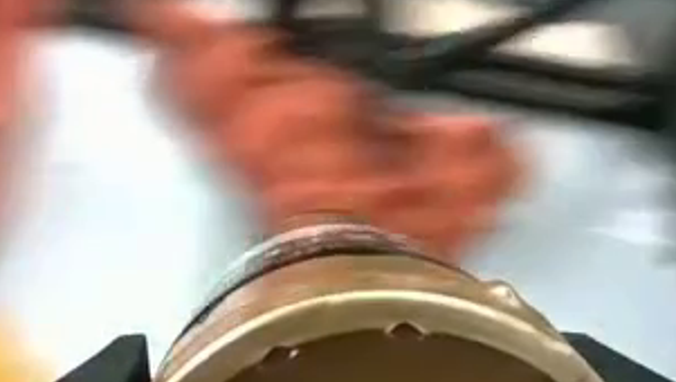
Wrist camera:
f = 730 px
Which is nearer in depth, the spot at [668, 275] or the spot at [250, 342]? spot at [250, 342]
How far is the spot at [259, 214] away from the spot at [70, 257] (m)? Number only. 0.135
Work out how far the spot at [57, 93] is from the spot at [609, 257]. [m] Number only. 0.467
I wonder if the spot at [70, 257] is further away from the camera than the spot at [57, 93]. Write 1 for yes and 0 for no. 0
Estimate how far the spot at [668, 275] lies from the spot at [409, 207] in the physical scene. [m] Number only. 0.235
If I'm looking through this camera, how far away is the spot at [259, 214] (m)? Number only. 0.528
What's the z-distance of the spot at [409, 207] from the camera (m)? Number only. 0.525
